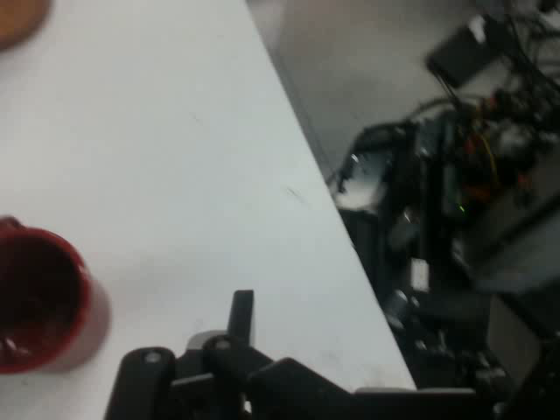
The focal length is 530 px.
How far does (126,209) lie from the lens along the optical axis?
0.49 meters

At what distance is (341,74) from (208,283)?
0.93 m

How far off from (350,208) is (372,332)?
39.8 centimetres

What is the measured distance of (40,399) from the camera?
43.1cm

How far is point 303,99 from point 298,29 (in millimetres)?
204

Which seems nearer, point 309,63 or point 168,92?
point 168,92

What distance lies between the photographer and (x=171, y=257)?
481 mm

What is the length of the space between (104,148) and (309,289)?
24.0 centimetres

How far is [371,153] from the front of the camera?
88.6cm

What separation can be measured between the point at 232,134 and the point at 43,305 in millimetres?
233

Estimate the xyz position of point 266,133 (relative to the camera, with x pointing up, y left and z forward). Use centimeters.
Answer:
(7.7, 1.4, 53.4)

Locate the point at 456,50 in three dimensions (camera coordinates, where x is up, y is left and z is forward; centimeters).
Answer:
(39.7, -43.7, 132.9)

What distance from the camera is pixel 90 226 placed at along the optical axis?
1.598 feet

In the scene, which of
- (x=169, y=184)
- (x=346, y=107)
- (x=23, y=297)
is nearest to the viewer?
(x=23, y=297)

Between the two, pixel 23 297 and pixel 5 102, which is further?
pixel 5 102

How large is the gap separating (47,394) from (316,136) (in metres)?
0.89

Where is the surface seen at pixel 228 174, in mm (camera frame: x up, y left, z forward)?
(34, 50, 515)

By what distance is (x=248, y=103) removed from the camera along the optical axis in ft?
1.79

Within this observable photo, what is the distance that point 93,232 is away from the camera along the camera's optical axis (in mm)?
485

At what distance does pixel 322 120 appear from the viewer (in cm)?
123.8

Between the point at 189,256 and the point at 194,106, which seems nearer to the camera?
the point at 189,256

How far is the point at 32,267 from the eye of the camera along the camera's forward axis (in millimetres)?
429

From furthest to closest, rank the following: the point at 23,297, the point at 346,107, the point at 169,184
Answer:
the point at 346,107, the point at 169,184, the point at 23,297
